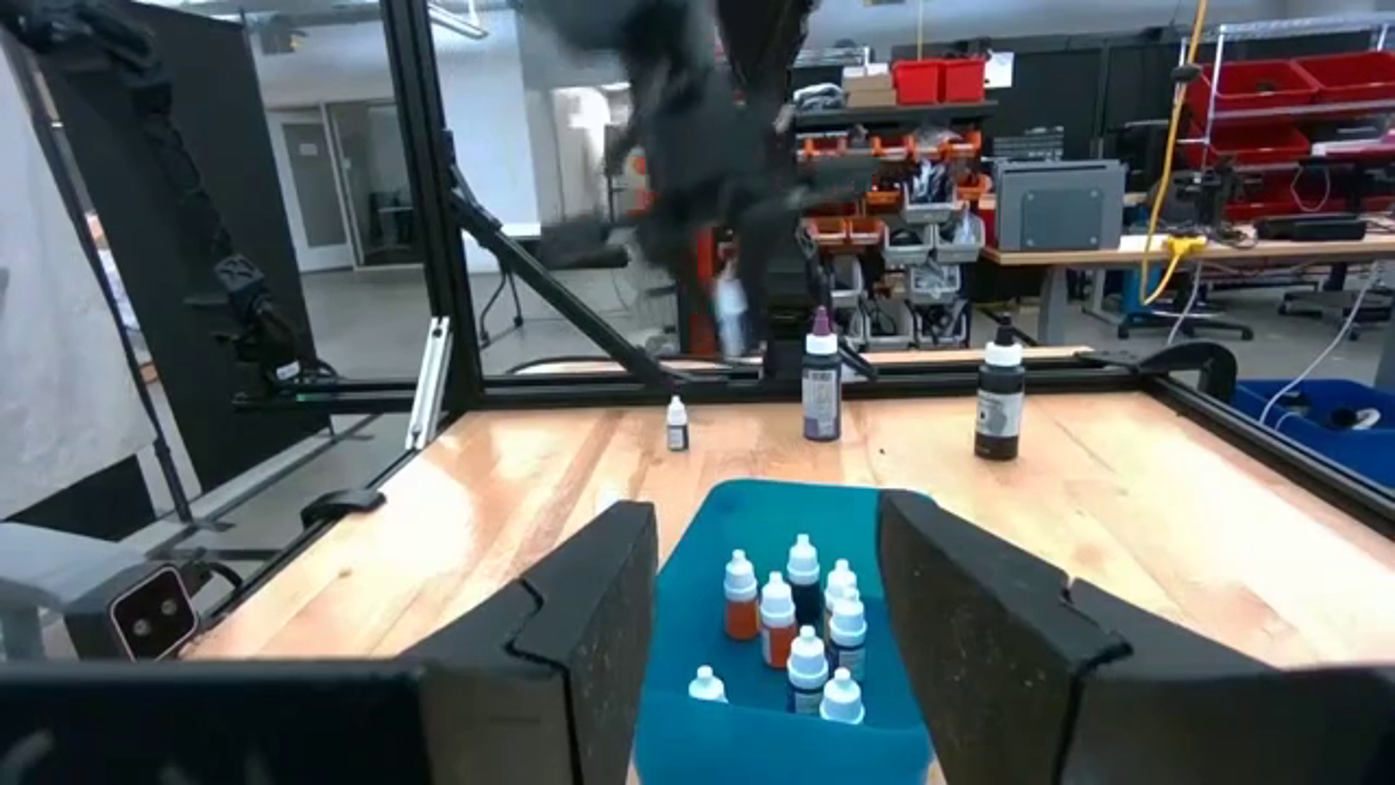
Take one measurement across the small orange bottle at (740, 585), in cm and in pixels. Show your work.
Real size ≈ 5.0 cm
Opposite edges: (739, 550), (743, 639)
Size in the image = √((743 − 739)² + (639 − 550)²) = 89 px
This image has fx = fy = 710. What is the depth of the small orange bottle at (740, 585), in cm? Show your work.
Depth = focal length × real size / size in the image = 710 × 5.0 / 89 = 39.9 cm
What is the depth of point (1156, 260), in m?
2.343
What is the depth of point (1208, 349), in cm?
74.7
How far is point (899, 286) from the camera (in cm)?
281.6
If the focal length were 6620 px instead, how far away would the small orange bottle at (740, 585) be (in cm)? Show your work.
Depth = focal length × real size / size in the image = 6620 × 5.0 / 89 = 371.9 cm
